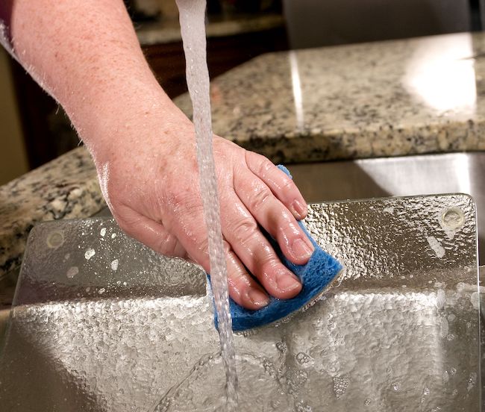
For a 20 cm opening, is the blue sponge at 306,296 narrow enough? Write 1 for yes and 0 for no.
1

